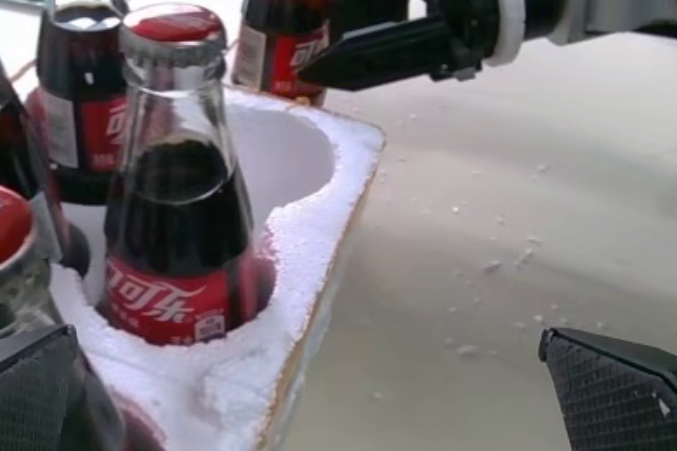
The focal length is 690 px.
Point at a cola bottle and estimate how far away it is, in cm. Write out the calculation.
Pixel: (184, 281)
Endpoints: (136, 12), (193, 341)
Size in the image = √((193 - 136)² + (341 - 12)²) = 334 px
Physical size ≈ 9.8 cm
Distance from the camera = focal length × physical size / size in the image = 690 × 9.8 / 334 = 20.2 cm
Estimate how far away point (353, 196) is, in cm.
26.2
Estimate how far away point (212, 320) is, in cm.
21.7
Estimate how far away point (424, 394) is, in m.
0.313
